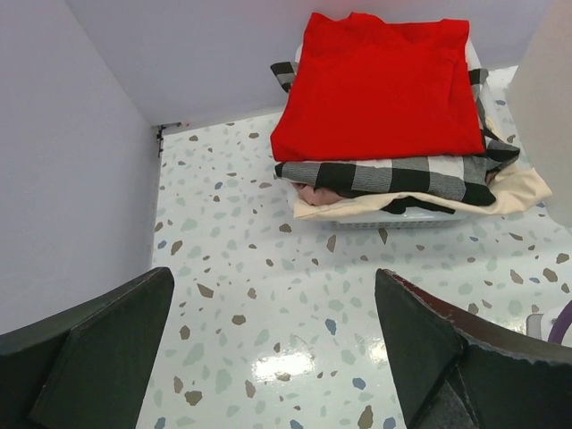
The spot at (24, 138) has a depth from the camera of 38.2 centimeters.
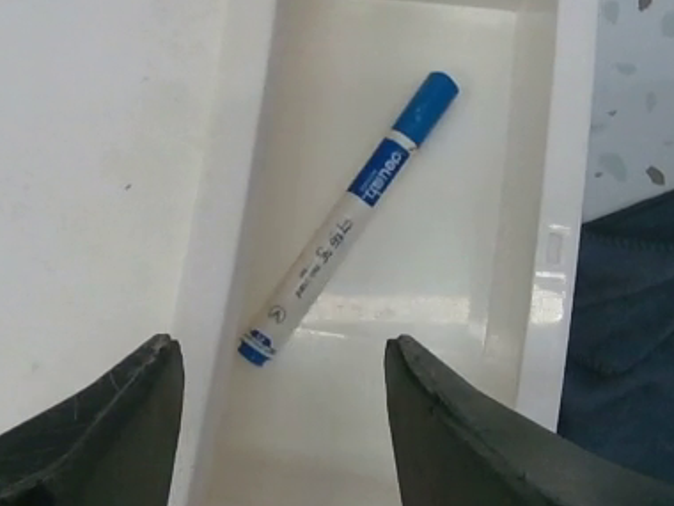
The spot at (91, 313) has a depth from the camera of 22.3 centimeters.
